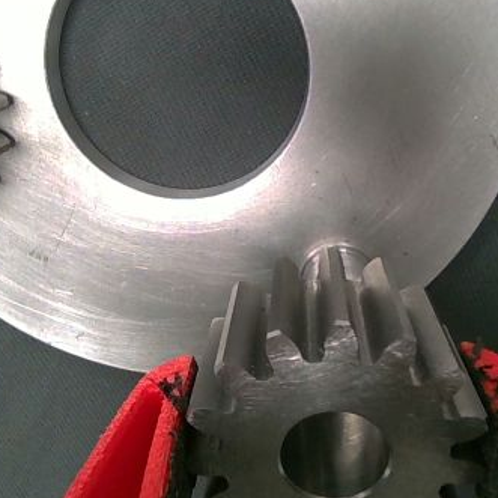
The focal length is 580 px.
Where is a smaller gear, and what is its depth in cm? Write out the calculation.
Location: (331, 435)
Edges: (191, 452), (462, 364)
Size in pixels = √((462 − 191)² + (452 − 364)²) = 285 px
Actual size ≈ 3.8 cm
Depth = focal length × actual size / size in pixels = 580 × 3.8 / 285 = 7.7 cm
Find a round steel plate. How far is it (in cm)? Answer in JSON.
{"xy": [419, 103], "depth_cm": 11.2}
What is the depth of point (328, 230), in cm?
12.1
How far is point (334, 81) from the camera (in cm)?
11.1
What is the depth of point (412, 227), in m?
0.121
